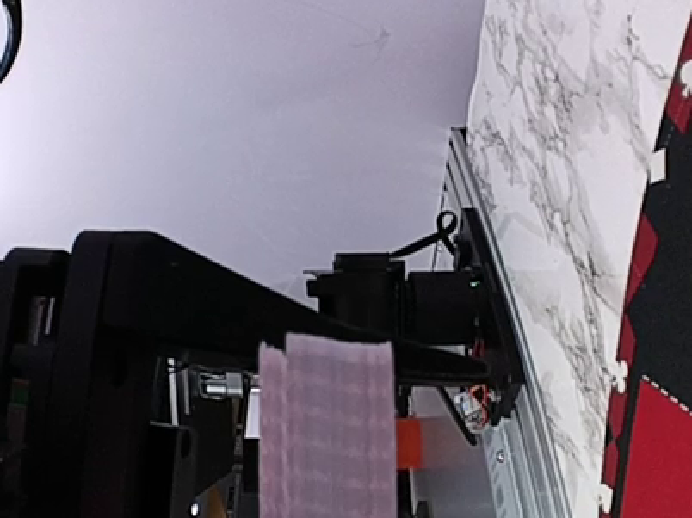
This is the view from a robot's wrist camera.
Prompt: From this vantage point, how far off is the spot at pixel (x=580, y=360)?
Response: ~29.6 centimeters

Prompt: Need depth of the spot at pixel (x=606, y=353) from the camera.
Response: ~26.5 centimeters

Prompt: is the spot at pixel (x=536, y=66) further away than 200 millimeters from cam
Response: Yes

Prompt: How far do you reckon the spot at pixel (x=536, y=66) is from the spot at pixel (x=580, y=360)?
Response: ~18.8 centimeters

